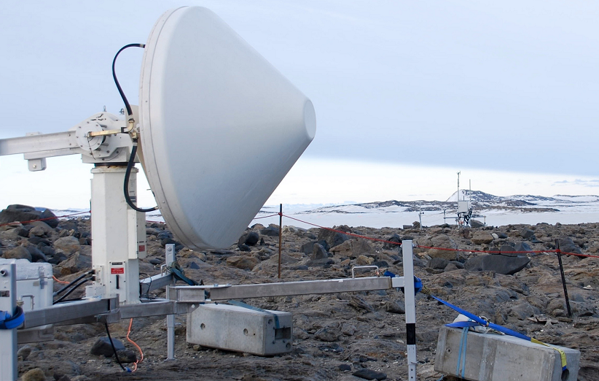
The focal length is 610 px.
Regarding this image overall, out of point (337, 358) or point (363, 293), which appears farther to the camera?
point (363, 293)

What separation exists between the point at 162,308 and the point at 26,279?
104 cm

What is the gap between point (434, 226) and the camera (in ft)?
90.6

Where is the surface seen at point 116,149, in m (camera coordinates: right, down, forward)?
(-1.38, -0.31, 4.61)

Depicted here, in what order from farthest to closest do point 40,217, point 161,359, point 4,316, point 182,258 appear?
1. point 40,217
2. point 182,258
3. point 161,359
4. point 4,316

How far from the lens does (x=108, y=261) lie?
468 cm

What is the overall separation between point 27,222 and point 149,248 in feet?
14.9

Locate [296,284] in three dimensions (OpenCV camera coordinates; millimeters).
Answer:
(-26, 749, 4870)

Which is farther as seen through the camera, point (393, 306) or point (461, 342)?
point (393, 306)

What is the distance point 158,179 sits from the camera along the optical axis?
403cm

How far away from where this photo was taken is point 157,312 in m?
4.71

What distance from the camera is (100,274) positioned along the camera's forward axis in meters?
4.69

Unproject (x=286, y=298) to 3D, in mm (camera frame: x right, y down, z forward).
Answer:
(-203, 1622, 9186)

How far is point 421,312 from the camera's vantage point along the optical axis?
8.57 m

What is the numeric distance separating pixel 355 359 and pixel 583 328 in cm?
344

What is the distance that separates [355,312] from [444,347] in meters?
2.99

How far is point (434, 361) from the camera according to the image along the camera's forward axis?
19.1 ft

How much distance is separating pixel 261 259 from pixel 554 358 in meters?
9.65

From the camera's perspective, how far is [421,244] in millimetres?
16743

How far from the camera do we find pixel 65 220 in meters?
21.7

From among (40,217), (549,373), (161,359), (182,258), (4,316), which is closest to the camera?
(4,316)

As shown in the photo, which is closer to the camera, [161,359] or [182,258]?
[161,359]

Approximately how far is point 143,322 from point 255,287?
369cm
